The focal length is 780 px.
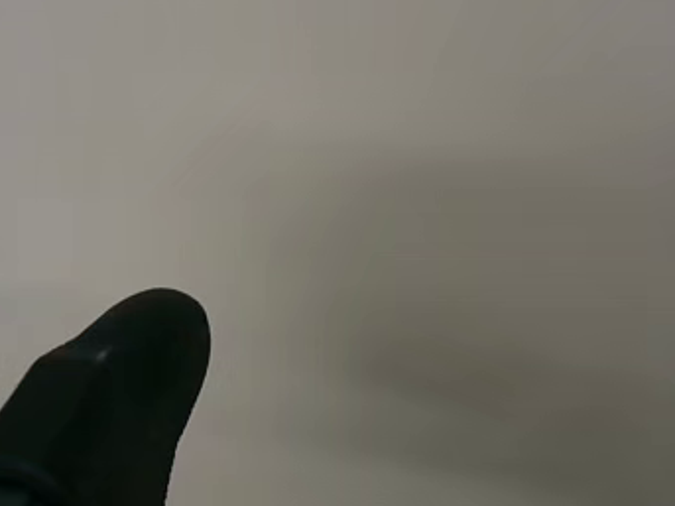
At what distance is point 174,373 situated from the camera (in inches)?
3.63

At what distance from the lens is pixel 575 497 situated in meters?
0.090

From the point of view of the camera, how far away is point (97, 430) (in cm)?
7.0

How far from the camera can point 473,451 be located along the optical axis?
10.3 centimetres

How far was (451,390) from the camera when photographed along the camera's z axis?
0.115 metres
